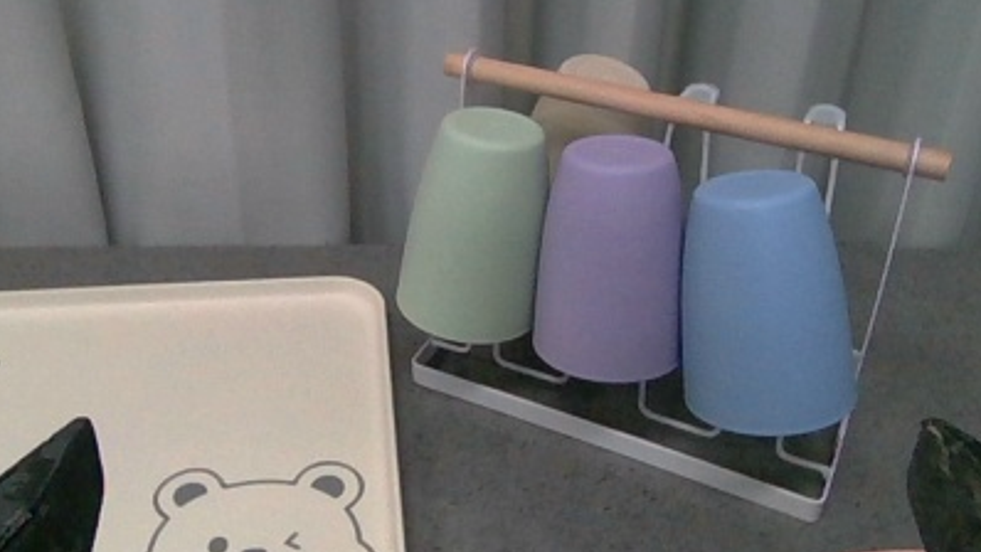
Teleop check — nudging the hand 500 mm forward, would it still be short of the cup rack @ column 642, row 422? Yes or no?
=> No.
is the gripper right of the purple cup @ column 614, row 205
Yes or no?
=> No.
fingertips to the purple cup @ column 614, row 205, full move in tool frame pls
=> It's 86 mm to the right, 146 mm down and 314 mm forward.
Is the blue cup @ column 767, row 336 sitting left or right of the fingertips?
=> The answer is right.
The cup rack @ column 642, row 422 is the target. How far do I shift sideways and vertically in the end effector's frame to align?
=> Aligning the claw with the cup rack @ column 642, row 422 in the tool frame takes 116 mm to the right and 282 mm down.
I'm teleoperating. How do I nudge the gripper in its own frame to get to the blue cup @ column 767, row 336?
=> In the end effector's frame, the offset from the fingertips to the blue cup @ column 767, row 336 is 147 mm to the right, 183 mm down and 265 mm forward.
